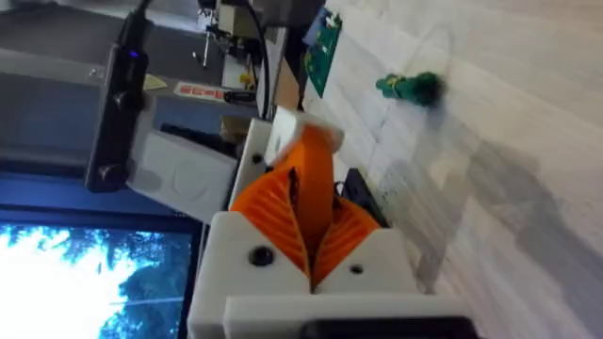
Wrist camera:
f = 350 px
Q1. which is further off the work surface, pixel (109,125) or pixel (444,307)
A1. pixel (109,125)

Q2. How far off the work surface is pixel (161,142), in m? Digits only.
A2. 0.249

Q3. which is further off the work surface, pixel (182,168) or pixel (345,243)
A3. pixel (182,168)

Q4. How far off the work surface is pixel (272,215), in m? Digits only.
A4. 0.183

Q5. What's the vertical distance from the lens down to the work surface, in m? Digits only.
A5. 0.208

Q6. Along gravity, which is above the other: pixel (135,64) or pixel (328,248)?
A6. pixel (135,64)

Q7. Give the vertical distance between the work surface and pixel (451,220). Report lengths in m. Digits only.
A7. 0.000

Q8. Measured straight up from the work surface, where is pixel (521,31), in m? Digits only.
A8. 0.000

